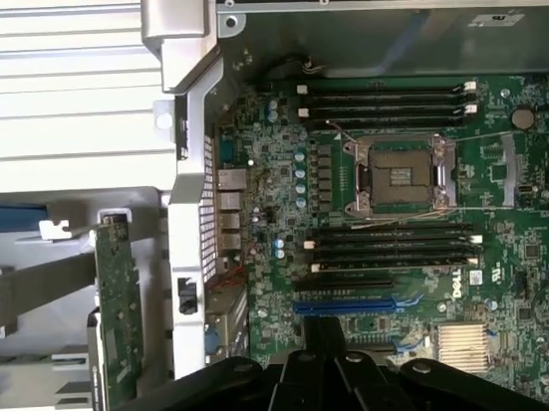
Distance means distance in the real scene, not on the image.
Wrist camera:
Point (523, 208) lies at a distance from point (71, 164) of about 0.428 metres.
The 3D distance between point (430, 326) and point (127, 199) comes to 0.308 metres.
From the viewpoint of this photo, point (127, 199) is 0.378 metres away.
The 3D distance between point (37, 188) and point (377, 269) comes to 0.333 metres.
